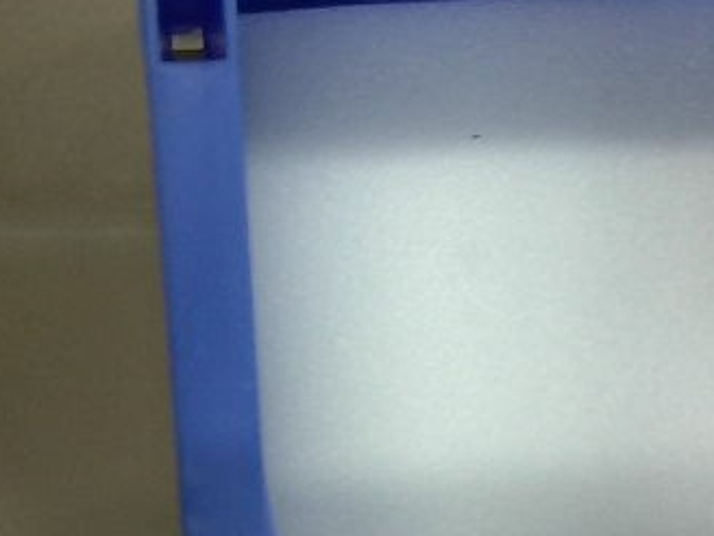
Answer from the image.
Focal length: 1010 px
**What's the distance from my viewpoint to pixel column 40, row 415 (meters)? Just the number.**
0.267

**Depth estimate for pixel column 612, row 279, please. Answer in meters. Just the number.**
0.259

**Straight-line distance, pixel column 577, row 140 to pixel column 77, row 29 (meters)? Just the number.**
0.130

**Looking at this photo, what's the depth of pixel column 573, row 70 (meters)? Just the number.**
0.251

